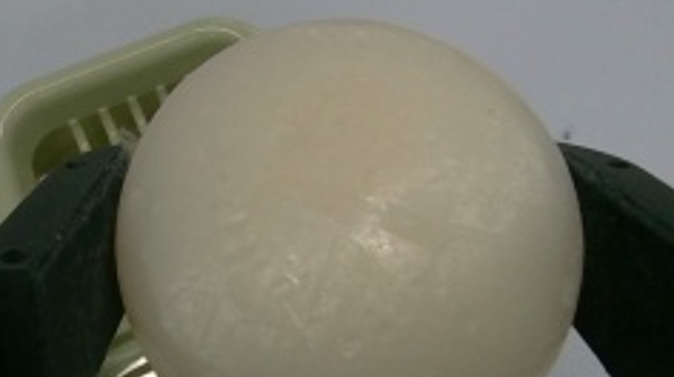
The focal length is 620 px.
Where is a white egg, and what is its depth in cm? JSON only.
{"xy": [349, 241], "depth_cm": 7.2}
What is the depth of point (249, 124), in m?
0.08
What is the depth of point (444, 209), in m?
0.07
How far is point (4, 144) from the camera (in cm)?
15.9
